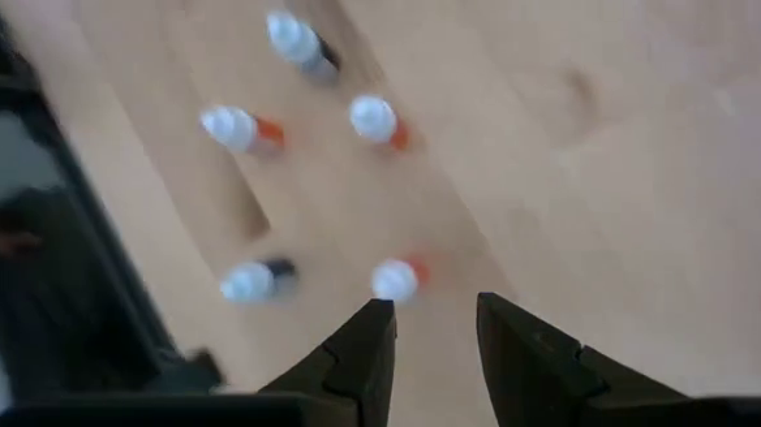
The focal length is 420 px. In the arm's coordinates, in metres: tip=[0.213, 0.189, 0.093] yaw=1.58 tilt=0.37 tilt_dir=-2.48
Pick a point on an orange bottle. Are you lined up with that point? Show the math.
Orange bottle: pixel (395, 276)
Spot straight below the gripper: (463, 261)
Offset right in the image ≈ -0.024 m
Offset up in the image ≈ -0.002 m
Image right, in the arm's axes = (cos(yaw), sin(yaw)) = (cos(1.58), sin(1.58)) = (-0.009, 1.000)
Image up, in the arm's axes = (-sin(yaw), cos(yaw)) = (-1.000, -0.009)
Move = offset right · image right + offset up · image up = -0.024 · (-0.009, 1.000) + (-0.002) · (-1.000, -0.009) = (0.002, -0.024) m
Target = tip + move = (0.213, 0.189) + (0.002, -0.024) = (0.215, 0.165) m
Distance to move = √(0.002² + (-0.024)²) = 0.024 m
Lined up (within 0.02 m)? 0.024 ≥ 0.02, so no
